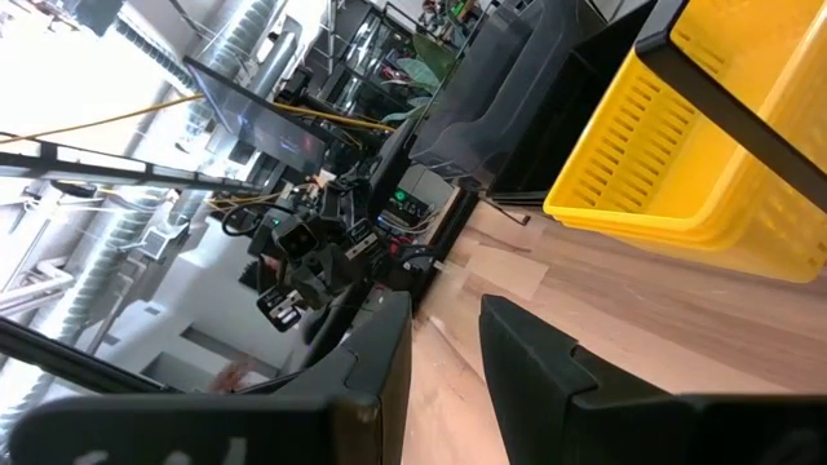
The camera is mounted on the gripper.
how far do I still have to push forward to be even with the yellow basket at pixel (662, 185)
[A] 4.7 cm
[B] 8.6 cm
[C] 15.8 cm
[C]
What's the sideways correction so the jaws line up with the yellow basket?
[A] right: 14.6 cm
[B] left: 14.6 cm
[A]
